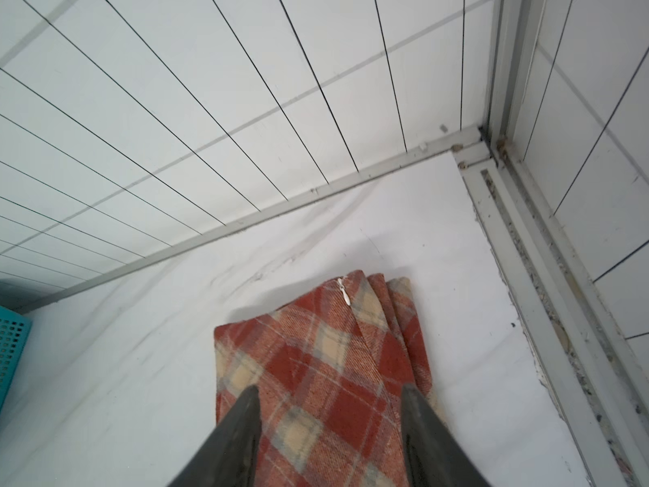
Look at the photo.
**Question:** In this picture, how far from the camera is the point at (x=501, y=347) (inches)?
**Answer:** 10.1 in

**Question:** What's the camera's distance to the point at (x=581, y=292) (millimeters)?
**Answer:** 274 mm

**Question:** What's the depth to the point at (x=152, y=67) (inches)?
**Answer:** 10.8 in

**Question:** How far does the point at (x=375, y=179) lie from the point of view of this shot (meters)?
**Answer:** 0.398 m

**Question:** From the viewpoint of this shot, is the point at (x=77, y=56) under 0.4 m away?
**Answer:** Yep

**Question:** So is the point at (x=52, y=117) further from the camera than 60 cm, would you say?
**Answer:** Nope

